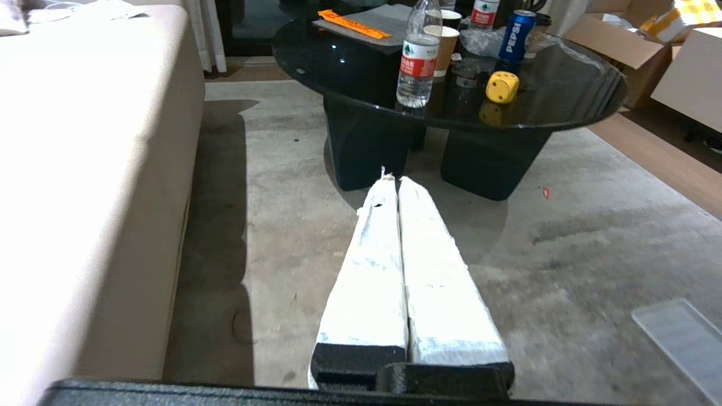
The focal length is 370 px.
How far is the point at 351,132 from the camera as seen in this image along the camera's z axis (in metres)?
1.01

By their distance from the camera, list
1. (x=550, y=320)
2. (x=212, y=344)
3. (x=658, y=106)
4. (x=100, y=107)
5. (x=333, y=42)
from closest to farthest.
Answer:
(x=100, y=107) → (x=212, y=344) → (x=550, y=320) → (x=333, y=42) → (x=658, y=106)

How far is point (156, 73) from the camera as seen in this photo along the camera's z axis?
763mm

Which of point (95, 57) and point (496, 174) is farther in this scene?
point (496, 174)

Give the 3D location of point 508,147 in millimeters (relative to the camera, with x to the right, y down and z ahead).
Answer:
(436, -185, 1062)

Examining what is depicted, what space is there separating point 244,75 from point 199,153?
28.19 inches

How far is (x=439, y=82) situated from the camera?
32.25 inches

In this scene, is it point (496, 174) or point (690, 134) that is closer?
point (496, 174)

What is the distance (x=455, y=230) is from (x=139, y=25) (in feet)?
3.40

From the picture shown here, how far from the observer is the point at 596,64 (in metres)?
0.95

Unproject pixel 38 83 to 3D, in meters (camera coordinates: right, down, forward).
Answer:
(-0.609, -0.242, 0.689)

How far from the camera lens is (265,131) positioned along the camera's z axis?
4.724ft

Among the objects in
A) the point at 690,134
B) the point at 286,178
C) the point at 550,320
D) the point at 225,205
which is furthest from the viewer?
the point at 690,134

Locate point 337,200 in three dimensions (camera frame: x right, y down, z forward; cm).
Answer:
(-6.9, -3.2, 115.0)

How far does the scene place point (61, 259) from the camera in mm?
387

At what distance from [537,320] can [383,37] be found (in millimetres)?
850

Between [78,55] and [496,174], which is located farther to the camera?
[496,174]

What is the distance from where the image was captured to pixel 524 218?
3.748 ft

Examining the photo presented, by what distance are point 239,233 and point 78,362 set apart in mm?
699

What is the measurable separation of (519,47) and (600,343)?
746 mm

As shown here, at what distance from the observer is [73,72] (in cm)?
73.0

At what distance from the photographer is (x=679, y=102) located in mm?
1605

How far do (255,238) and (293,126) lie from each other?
63.5 cm
